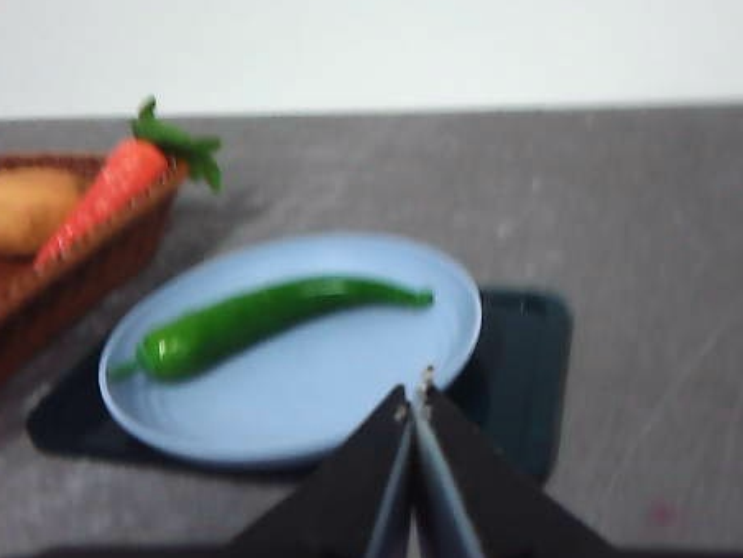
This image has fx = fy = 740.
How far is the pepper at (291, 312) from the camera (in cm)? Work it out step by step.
Physical size ≈ 14.5 cm
Edges: (134, 359), (390, 283)
Size in the image = √((390 − 134)² + (359 − 283)²) = 267 px
Depth = focal length × physical size / size in the image = 740 × 14.5 / 267 = 40.2 cm
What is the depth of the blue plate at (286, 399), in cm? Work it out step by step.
Physical size ≈ 19.4 cm
Edges: (130, 433), (446, 255)
Size in the image = √((446 − 130)² + (433 − 255)²) = 363 px
Depth = focal length × physical size / size in the image = 740 × 19.4 / 363 = 39.5 cm
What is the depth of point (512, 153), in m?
0.65
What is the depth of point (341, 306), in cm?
43.7
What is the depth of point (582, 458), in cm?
33.3
